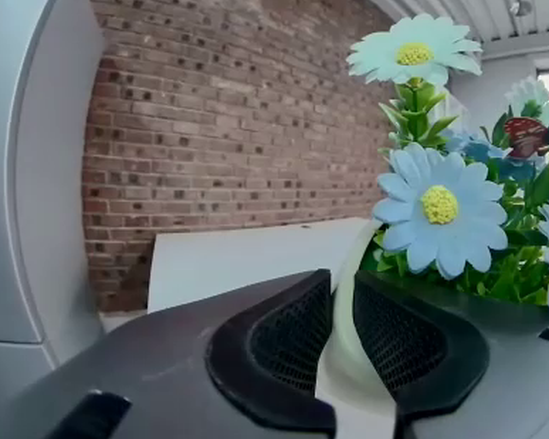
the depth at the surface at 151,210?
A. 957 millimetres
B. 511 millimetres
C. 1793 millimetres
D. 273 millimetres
A
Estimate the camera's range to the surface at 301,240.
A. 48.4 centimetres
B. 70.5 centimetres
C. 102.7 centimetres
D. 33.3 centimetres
C
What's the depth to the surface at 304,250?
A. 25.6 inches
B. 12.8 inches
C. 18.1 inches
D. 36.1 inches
D
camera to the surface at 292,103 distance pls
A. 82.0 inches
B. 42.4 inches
B
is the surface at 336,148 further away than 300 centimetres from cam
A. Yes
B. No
B
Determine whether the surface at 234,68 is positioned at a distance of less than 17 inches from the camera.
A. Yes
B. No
B
